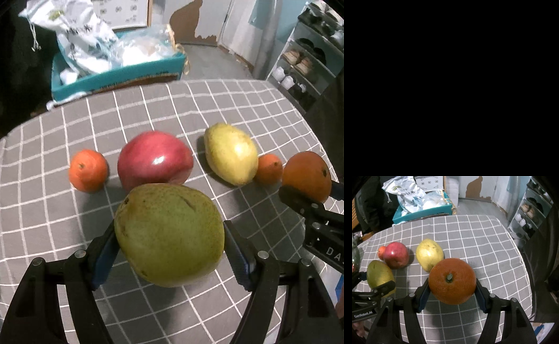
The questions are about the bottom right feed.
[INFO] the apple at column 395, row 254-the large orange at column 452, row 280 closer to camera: large orange
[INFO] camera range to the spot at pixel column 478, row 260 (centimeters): 20.5
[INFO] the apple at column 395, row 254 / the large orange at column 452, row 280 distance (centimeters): 15.3
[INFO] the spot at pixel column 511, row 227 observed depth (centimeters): 81.5
